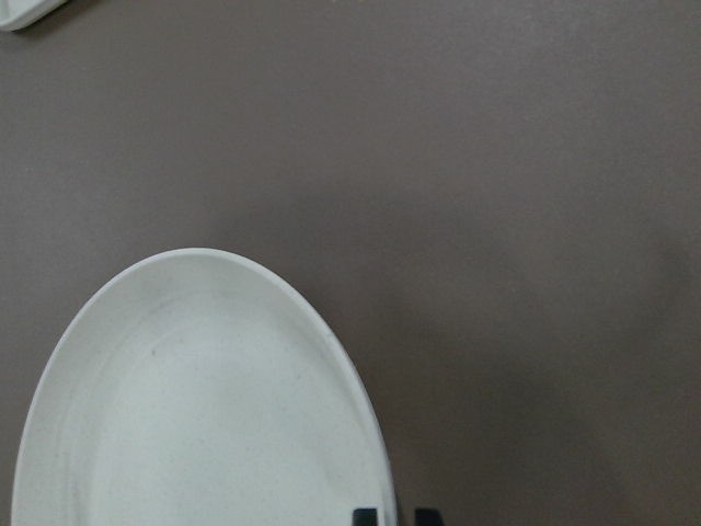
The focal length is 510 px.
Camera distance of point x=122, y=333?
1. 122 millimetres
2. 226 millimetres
2. 226 millimetres
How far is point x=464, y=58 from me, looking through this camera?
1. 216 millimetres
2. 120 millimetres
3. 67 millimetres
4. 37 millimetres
1. 216 millimetres
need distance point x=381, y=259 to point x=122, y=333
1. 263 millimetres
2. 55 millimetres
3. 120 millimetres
3. 120 millimetres
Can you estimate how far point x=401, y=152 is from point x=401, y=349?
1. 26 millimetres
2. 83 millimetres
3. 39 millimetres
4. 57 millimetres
2. 83 millimetres
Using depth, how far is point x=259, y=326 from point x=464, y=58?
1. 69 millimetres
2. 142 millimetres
2. 142 millimetres
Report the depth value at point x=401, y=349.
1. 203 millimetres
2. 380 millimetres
1. 203 millimetres
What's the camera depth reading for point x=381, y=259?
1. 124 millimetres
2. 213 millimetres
2. 213 millimetres
